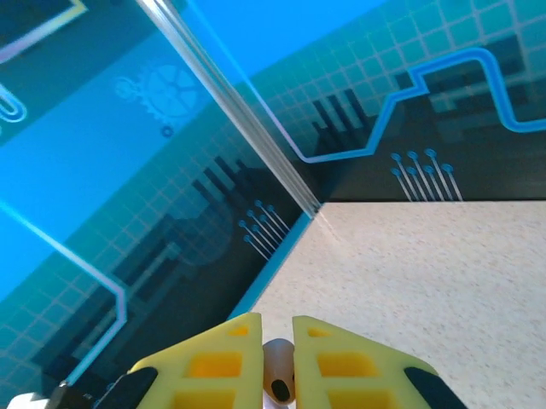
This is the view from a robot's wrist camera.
Could you estimate how far the surface at column 477, row 33 is from the camera? Roughly is fine.
Approximately 44 centimeters.
What depth does the camera see the surface at column 370, row 82 at? Roughly is fine.
60 centimeters, roughly.
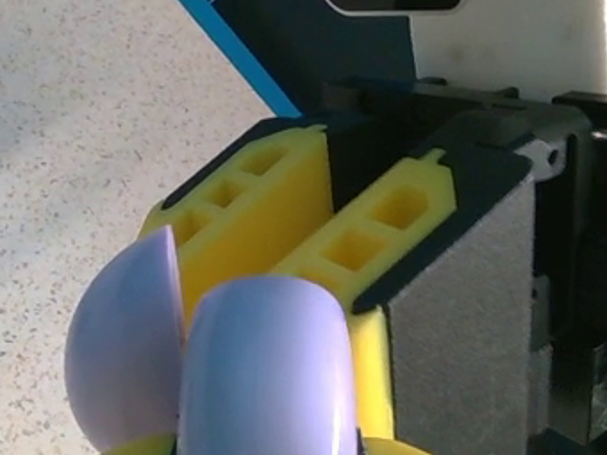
Could you estimate how far the surface at column 38, row 373 is from the camera? Roughly is fine.
Approximately 32 centimeters.
What depth does the camera see the surface at column 61, row 302 at? Roughly is fine.
35 centimeters, roughly.
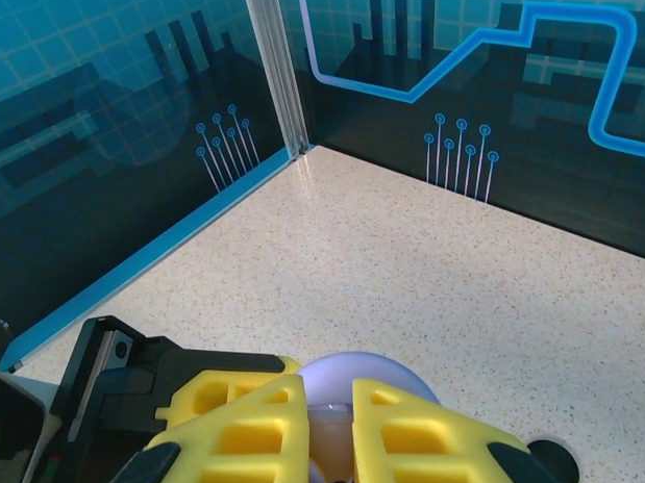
Could you estimate how far the surface at column 379, row 279 is from the camera? Roughly is fine.
Approximately 59 centimeters.
What depth does the camera see the surface at column 107, row 157 at? Roughly is fine.
64 centimeters, roughly.
